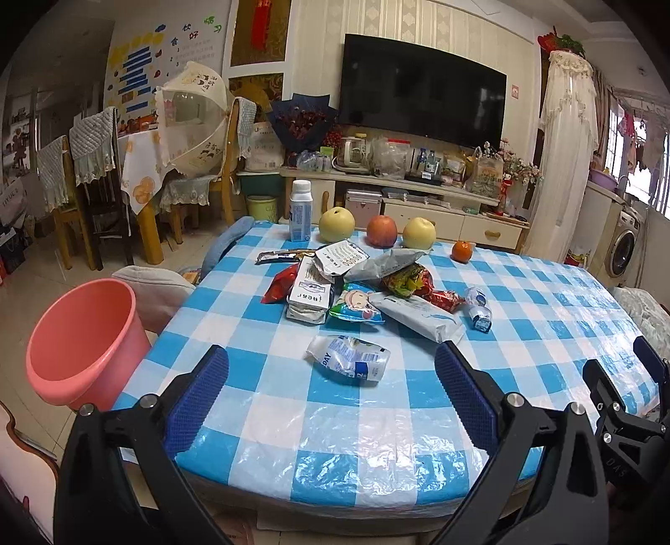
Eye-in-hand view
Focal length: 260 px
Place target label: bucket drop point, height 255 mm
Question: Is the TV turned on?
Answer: No, the TV screen is dark.

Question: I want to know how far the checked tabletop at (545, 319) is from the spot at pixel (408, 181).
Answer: 4.2 ft

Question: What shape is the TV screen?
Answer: The TV screen is rectangular.

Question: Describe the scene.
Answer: A table with a blue and white checked cover stands in a home living area, holding fruit, a bottle and a pile of wrappers and crumpled packaging. A pink bucket sits beside it, and black gripper arms show in the foreground. Behind are a wall-mounted TV, a cabinet full of household items and a washing machine off to the right.

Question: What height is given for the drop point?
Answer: 255 mm

